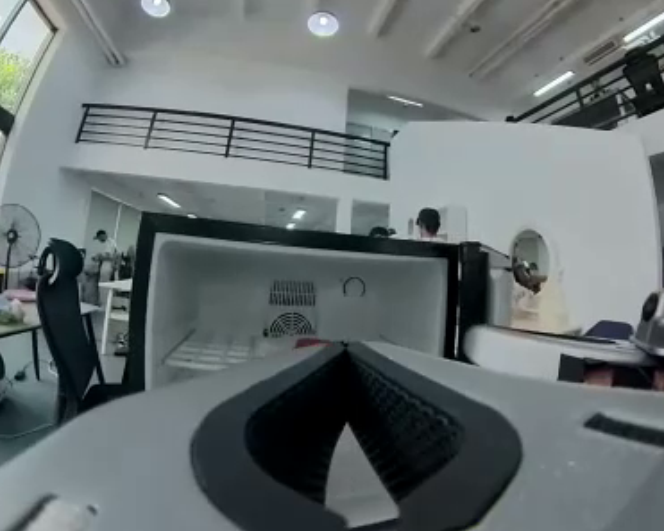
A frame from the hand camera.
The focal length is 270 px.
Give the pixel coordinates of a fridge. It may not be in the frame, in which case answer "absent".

(226, 297)

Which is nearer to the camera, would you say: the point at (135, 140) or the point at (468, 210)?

the point at (468, 210)

